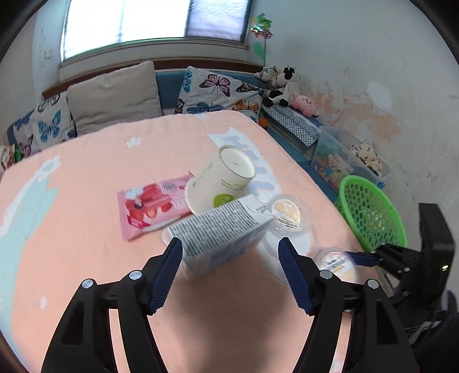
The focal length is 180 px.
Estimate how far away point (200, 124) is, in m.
0.444
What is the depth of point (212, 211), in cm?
17.4
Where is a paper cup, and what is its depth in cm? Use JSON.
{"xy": [222, 182], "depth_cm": 19.3}
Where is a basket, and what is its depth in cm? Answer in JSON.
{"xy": [375, 222], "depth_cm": 39.9}
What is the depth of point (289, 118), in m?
1.059
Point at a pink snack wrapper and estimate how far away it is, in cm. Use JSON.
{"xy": [150, 207], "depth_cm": 21.1}
